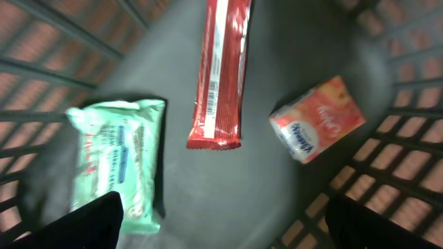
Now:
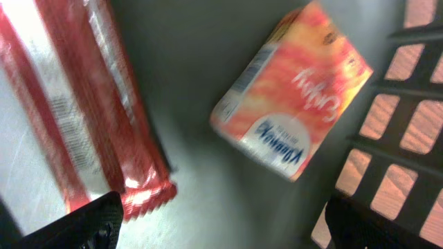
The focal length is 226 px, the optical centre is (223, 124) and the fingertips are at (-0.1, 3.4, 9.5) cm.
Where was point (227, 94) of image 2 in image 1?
[283, 106]
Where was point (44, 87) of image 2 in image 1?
[210, 75]
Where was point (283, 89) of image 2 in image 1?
[311, 111]
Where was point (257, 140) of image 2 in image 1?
[290, 131]
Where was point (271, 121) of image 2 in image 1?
[300, 124]
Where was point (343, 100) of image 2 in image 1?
[343, 129]
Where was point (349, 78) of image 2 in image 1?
[349, 119]
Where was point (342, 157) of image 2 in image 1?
[339, 168]
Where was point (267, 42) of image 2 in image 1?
[311, 89]
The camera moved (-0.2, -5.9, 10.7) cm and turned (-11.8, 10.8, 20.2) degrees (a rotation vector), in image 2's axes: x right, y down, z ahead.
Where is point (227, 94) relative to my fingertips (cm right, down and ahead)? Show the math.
In image 1: (283, 106)
Lens distortion: small
With the camera's turn undone = (283, 106) rotated by (11.8, -10.8, -20.2) degrees = (223, 47)
Shift in y = 47 - 94 = -47 px
Pixels from centre = 47 - 124 = -77 px
Depth = (focal length × move down - pixels from centre × move ahead) / shift = (226 × (-5.9) - (-77) × 10.7) / (-47) = (-1333.4 - (-823.9)) / (-47) = -509.5 / (-47) = 10.8 cm
Right of the camera = (x - centre x) × depth / focal length = (227 - 223) × 10.8 / 226 = 0.2 cm
Down from the camera = (y - centre y) × depth / focal length = (94 - 124) × 10.8 / 226 = -1.4 cm
Offset = (right, down, depth) - fingertips = (0.2, -1.4, 10.8) - (-0.1, 3.4, 9.5) = (0.3, -4.8, 1.3) cm
Would the fingertips close on that exact spot? no
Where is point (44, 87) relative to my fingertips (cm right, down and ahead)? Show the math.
In image 1: (210, 75)
Lens distortion: small
With the camera's turn undone = (210, 75) rotated by (11.8, -10.8, -20.2) degrees = (138, 38)
Shift in x = 138 - 44 = 94 px
Pixels from centre = 138 - 223 = -85 px
Depth = (focal length × move right - pixels from centre × move ahead) / shift = (226 × (-0.2) - (-85) × 10.7) / 94 = (-45.2 - (-909.5)) / 94 = 864.3 / 94 = 9.2 cm
Right of the camera ≈ -7.4 cm
Down from the camera ≈ -1.6 cm
Offset = (right, down, depth) - fingertips = (-7.4, -1.6, 9.2) - (-0.1, 3.4, 9.5) = (-7.3, -5.0, -0.3) cm
Would the fingertips close on that exact spot? no
